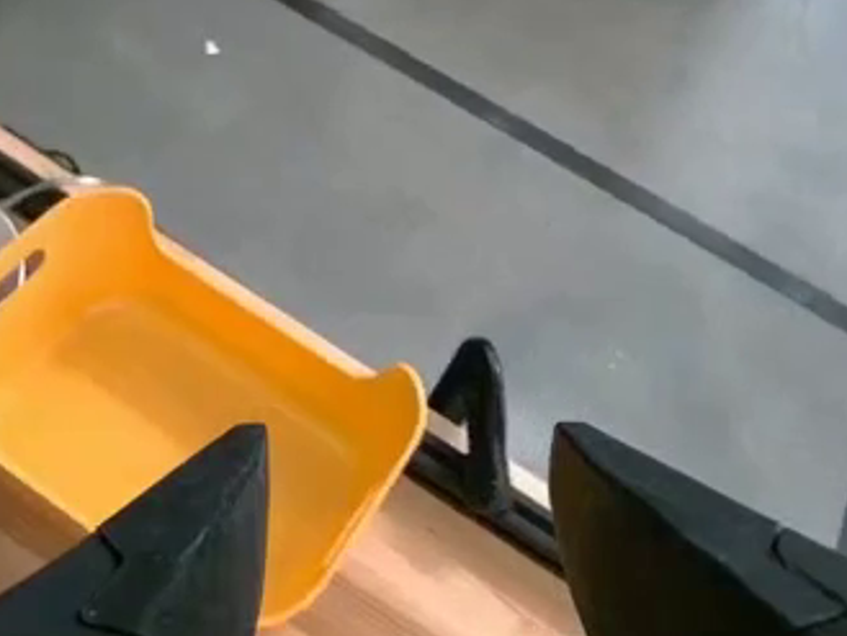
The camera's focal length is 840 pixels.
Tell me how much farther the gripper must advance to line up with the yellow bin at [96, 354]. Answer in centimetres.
Still 30.7 cm.
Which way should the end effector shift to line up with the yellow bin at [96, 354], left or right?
Left, that's it.
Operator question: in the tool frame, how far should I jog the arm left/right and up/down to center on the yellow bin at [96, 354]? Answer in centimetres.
You'd move 14.2 cm to the left and 11.9 cm down.
